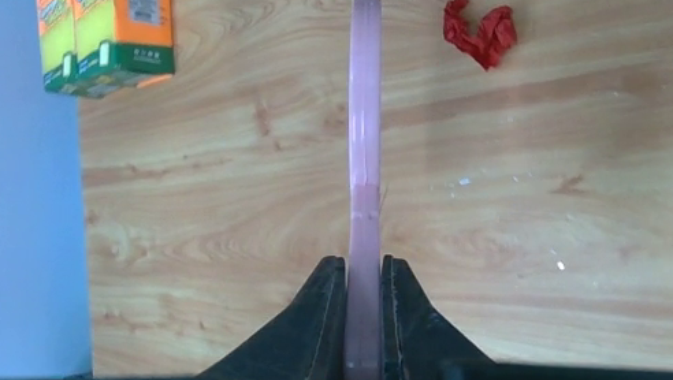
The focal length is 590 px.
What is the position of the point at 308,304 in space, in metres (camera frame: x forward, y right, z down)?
(0.109, -0.005, 0.021)

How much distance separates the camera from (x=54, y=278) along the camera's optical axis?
0.755 metres

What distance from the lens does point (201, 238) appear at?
0.597 metres

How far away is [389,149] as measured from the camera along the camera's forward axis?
45.6 cm

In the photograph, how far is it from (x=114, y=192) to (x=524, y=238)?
0.493 metres

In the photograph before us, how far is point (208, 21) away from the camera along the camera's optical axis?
1.922 feet

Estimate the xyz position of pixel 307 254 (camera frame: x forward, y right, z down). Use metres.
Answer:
(0.511, -0.025, 0.056)

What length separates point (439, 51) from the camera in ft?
1.403

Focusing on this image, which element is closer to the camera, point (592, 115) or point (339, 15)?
point (592, 115)

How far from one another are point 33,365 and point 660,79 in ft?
2.429

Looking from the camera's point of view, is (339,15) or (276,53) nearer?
(339,15)

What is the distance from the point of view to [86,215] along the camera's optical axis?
2.401 feet

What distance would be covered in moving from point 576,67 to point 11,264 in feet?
2.189

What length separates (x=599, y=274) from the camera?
35.8 centimetres

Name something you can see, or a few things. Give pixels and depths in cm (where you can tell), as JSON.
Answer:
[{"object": "pink brush", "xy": [364, 136]}, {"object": "orange carton", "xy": [106, 12], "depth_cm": 57.9}]

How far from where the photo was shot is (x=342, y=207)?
1.592 feet

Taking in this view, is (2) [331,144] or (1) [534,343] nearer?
(1) [534,343]

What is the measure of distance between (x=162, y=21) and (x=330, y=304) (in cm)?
56.3
